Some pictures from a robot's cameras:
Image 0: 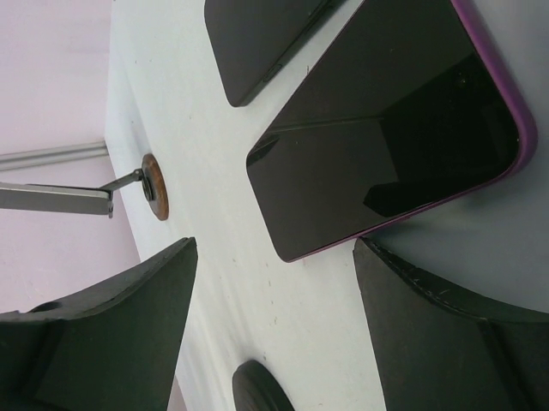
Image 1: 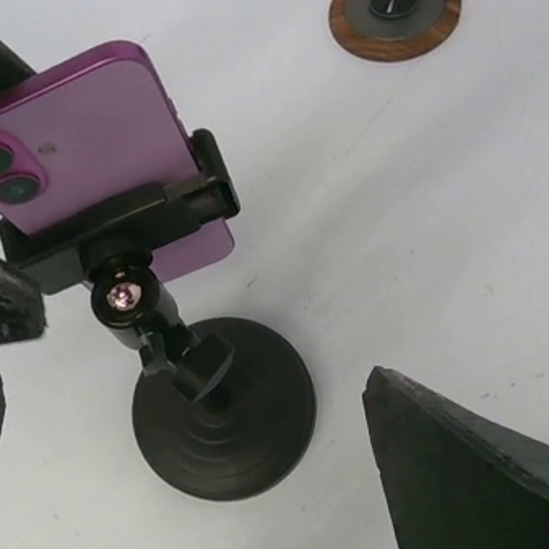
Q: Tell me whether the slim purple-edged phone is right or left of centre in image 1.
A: left
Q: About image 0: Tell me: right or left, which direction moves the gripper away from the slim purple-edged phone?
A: left
